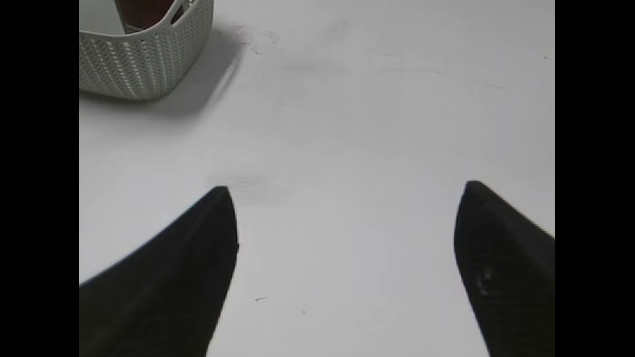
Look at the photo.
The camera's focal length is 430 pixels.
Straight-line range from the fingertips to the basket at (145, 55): 279 mm.
